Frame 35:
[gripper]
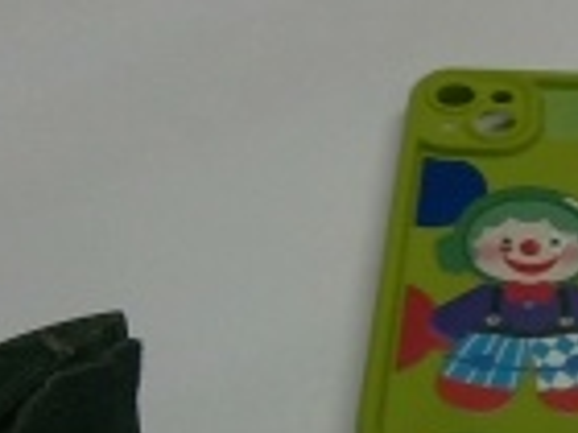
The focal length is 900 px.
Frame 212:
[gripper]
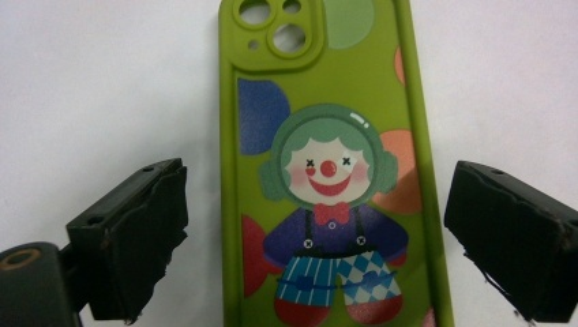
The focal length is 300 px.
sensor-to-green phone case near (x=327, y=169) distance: 4.1 inches.
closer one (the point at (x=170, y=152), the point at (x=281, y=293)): The point at (x=281, y=293).
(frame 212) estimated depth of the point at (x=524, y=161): 4.5 inches.
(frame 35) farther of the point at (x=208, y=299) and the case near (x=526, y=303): The point at (x=208, y=299).
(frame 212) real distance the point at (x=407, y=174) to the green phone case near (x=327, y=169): 1.1 inches.
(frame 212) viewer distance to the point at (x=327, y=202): 4.1 inches.
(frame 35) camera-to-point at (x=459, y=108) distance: 10.8 inches.
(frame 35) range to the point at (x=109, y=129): 12.4 inches.
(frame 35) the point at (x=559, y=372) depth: 7.9 inches.
